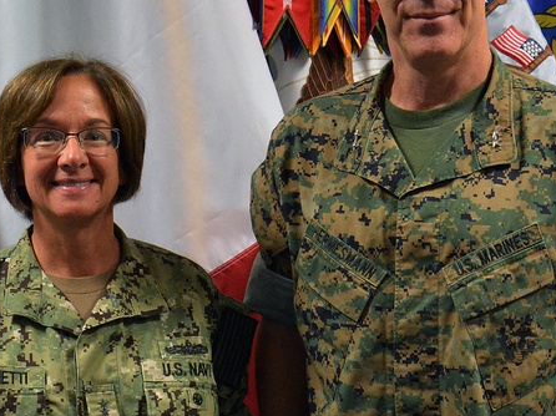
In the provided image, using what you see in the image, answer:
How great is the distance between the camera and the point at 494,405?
1.34 metres

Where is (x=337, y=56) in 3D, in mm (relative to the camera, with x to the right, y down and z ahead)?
(102, -259, 1908)

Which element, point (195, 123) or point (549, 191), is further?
point (195, 123)

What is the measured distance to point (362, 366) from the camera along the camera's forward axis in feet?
4.50

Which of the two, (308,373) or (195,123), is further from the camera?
(195,123)

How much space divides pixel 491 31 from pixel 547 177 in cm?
58

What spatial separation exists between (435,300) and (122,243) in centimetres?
43

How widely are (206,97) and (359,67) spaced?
27 centimetres

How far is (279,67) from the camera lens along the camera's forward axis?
1923mm

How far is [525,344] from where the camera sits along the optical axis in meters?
1.35

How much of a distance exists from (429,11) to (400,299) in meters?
0.36

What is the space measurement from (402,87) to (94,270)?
1.55ft

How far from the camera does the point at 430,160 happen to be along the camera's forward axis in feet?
4.59

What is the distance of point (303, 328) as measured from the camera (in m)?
1.45

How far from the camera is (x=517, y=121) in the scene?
1.40 metres

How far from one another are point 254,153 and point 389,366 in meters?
0.56

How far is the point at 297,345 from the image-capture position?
1.53 metres

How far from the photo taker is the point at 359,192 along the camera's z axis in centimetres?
141

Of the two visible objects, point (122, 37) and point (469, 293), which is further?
point (122, 37)

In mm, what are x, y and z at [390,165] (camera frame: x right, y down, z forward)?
(144, -54, 1400)

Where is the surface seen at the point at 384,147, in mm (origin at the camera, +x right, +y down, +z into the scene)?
(137, -77, 1415)
